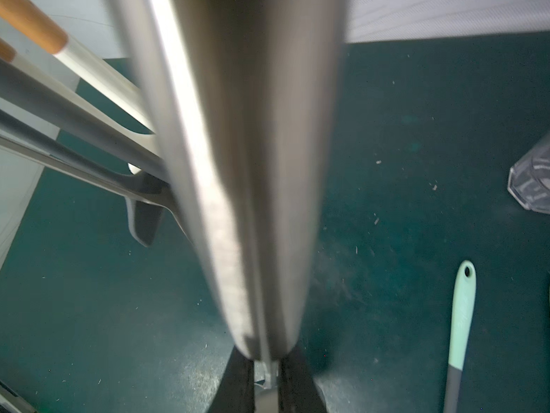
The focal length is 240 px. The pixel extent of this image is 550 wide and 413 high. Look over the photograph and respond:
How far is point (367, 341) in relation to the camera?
12.15 inches

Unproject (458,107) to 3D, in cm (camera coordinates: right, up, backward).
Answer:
(26.2, 13.3, -35.2)

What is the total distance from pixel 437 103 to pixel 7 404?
34.92 inches

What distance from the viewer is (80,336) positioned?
431 mm

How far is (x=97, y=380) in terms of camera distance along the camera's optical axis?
0.398 metres

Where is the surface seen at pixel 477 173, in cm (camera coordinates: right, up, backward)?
(26.3, 4.0, -32.4)

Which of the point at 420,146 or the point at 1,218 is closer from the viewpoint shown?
the point at 420,146

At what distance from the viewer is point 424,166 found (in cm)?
34.4

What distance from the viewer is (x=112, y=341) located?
41.0cm

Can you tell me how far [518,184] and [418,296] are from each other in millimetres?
171

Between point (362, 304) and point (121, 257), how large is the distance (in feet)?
1.442

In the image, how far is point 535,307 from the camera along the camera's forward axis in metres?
0.275

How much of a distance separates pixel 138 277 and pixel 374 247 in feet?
1.332

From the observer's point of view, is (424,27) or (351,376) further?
(424,27)

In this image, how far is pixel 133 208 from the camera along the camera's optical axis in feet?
0.760

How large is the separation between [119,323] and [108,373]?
0.240ft

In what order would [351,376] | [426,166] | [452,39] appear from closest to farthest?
1. [351,376]
2. [426,166]
3. [452,39]

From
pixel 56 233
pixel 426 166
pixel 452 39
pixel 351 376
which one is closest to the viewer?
pixel 351 376

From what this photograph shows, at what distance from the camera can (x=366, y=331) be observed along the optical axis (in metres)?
0.312

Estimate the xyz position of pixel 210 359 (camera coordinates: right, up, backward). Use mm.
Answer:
(-98, -215, -355)

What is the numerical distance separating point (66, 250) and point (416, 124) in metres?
0.716

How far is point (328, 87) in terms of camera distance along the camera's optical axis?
0.055 metres
